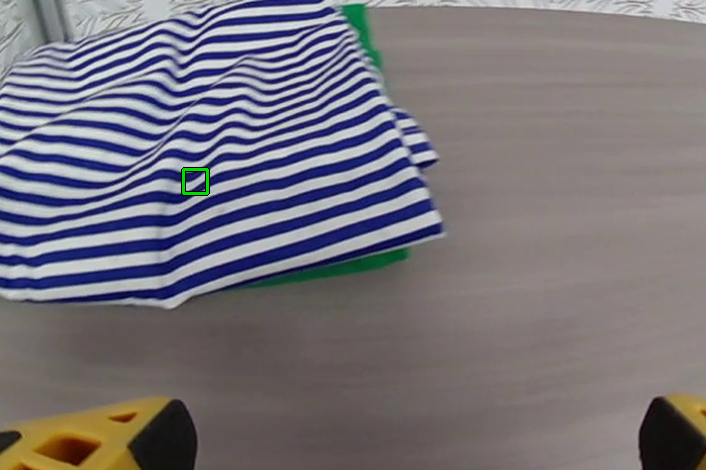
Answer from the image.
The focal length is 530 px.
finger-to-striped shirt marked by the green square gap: 17.8 centimetres
